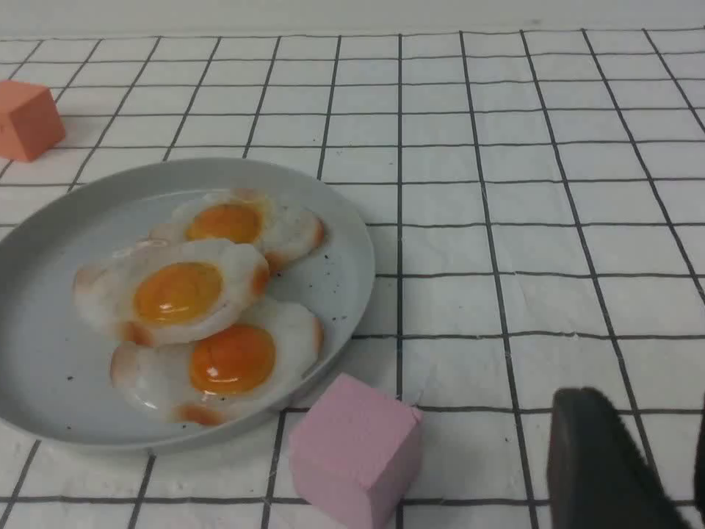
(1) How far back from the lens is the point at (479, 301)? Roughly is fine. Tell me briefly.
Solution: 311 mm, roughly.
(2) In this picture, how far from the camera is the pink cube at pixel (355, 448)? Roughly is fine. Tell me briefly.
Solution: It's about 219 mm away.
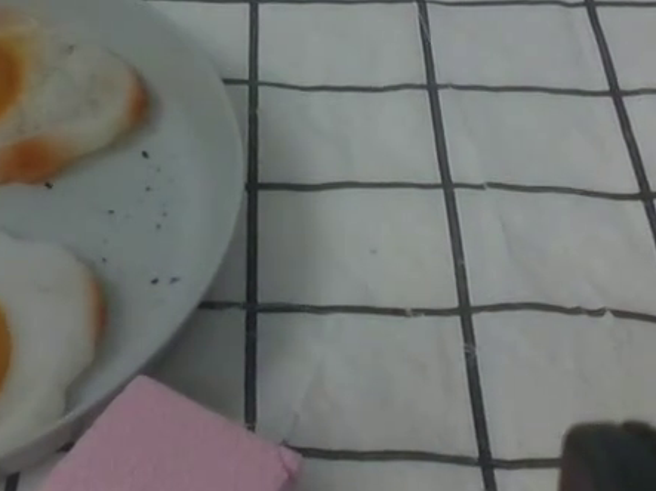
(3) How far back from the lens is the point at (74, 456)? Roughly is fine. Tell me briefly.
Solution: 230 mm, roughly.
(4) In this picture, how far from the camera is the point at (61, 141)? Roughly is fine. Tell me briefly.
Solution: It's about 326 mm away.
